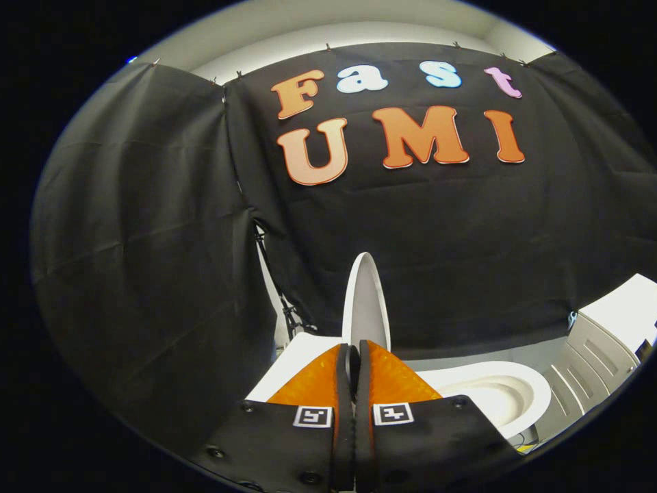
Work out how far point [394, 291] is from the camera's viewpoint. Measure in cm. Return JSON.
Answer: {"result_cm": 102.7}
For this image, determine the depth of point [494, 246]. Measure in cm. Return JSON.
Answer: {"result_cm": 81.3}
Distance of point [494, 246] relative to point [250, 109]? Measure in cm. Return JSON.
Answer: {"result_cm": 148.2}
